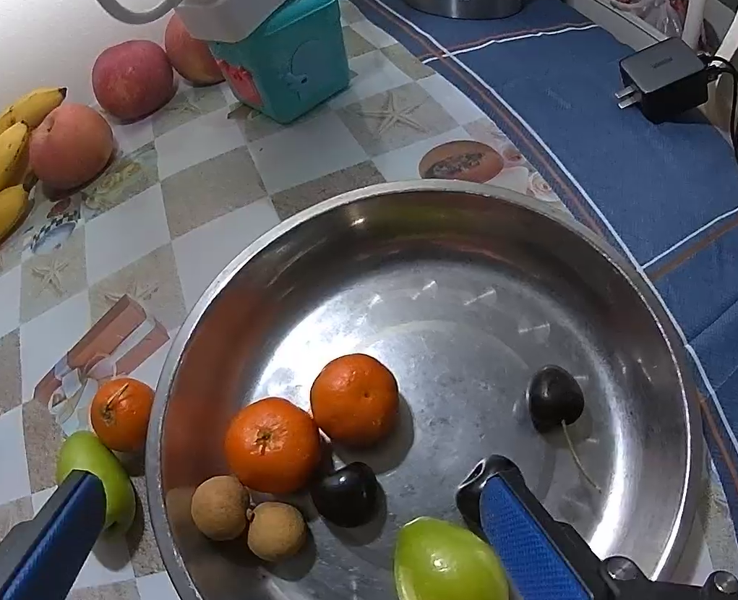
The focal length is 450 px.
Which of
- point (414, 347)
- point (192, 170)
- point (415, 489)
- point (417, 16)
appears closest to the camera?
point (415, 489)

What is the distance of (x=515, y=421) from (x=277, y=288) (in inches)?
4.94

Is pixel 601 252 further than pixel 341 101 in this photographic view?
No

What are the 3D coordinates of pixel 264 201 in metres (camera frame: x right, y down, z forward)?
(-0.060, -0.060, 0.255)

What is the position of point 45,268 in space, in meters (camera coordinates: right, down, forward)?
(-0.230, -0.029, 0.259)

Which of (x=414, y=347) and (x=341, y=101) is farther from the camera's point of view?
(x=341, y=101)

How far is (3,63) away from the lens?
27.5 cm

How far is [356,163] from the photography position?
0.26 metres

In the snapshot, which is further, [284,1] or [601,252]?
[284,1]

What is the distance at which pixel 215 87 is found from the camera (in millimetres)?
334

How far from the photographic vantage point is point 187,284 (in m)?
0.23

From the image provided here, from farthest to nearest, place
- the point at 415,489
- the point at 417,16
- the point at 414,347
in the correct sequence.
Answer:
the point at 417,16
the point at 414,347
the point at 415,489

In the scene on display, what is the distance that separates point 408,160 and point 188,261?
0.472 feet

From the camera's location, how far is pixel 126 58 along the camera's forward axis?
29.0 cm

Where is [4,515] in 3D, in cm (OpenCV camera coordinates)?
(-21.6, 12.8, 17.6)

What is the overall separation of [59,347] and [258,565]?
0.603 feet

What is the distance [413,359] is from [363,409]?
4.6 cm

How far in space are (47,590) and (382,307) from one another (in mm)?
181

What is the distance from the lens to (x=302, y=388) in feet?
0.66

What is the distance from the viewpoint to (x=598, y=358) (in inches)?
7.37

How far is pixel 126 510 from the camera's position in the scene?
161mm

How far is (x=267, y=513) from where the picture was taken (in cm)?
15.5

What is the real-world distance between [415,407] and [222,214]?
0.524 feet
